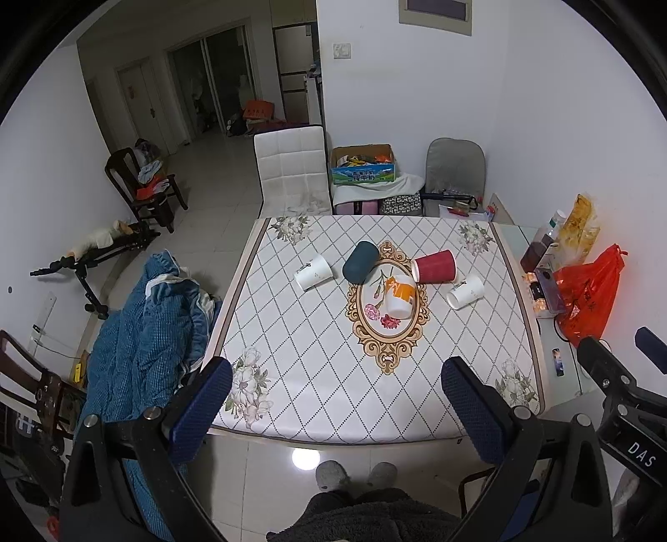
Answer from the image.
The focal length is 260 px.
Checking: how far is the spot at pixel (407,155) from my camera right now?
Around 137.6 centimeters.
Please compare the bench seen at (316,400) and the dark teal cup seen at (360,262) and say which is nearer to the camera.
The bench.
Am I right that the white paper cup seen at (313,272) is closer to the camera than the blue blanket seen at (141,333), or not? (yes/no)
Yes.
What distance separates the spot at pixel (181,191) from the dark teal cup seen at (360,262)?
Around 294.5 centimeters.
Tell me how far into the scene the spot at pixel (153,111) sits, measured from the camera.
Around 276.9 centimeters.
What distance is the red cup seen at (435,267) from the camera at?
Around 63.7 centimeters.
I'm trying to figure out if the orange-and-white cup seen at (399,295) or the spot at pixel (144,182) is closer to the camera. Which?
The orange-and-white cup seen at (399,295).
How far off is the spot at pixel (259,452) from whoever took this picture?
Around 101.2 centimeters.
